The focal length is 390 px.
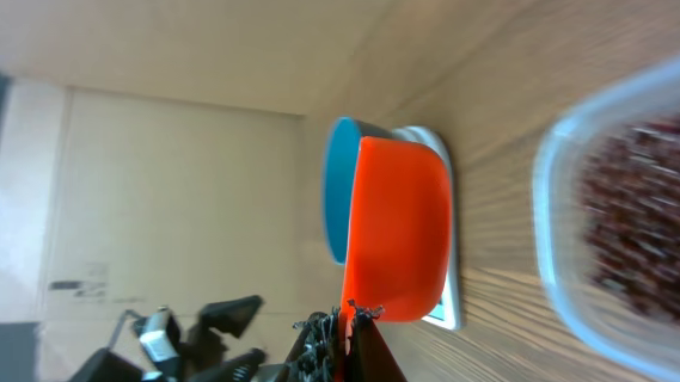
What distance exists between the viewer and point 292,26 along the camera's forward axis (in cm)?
66.1

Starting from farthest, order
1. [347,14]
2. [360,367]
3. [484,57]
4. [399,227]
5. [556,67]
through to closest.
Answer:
[347,14] > [484,57] > [556,67] > [399,227] > [360,367]

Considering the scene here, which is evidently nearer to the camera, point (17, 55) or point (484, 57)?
point (484, 57)

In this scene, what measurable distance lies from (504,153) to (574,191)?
0.14m

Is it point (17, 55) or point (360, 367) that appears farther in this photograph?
point (17, 55)

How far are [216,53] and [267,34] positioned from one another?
148 millimetres

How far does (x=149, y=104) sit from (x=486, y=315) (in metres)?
1.09

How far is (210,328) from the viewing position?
0.52 meters

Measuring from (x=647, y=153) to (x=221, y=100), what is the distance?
1.06 metres

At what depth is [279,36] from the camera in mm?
697

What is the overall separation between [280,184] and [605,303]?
1.08 m

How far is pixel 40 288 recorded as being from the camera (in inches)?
41.95

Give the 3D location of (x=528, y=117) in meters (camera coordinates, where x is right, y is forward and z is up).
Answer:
(0.151, 0.304, 0.059)

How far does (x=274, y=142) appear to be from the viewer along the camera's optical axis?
1.21 metres

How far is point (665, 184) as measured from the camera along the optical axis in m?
0.17

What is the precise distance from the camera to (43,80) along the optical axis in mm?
986

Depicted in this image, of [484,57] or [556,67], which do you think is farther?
[484,57]

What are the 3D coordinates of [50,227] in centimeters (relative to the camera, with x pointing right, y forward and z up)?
(-78.9, 107.1, -10.0)

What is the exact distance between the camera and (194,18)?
0.66 meters

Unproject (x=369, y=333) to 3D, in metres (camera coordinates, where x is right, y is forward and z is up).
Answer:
(0.006, 0.081, -0.030)

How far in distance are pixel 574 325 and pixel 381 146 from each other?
0.13 m

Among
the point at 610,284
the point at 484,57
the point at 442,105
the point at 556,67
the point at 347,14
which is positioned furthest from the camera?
the point at 347,14

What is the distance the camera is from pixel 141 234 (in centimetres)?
111.8
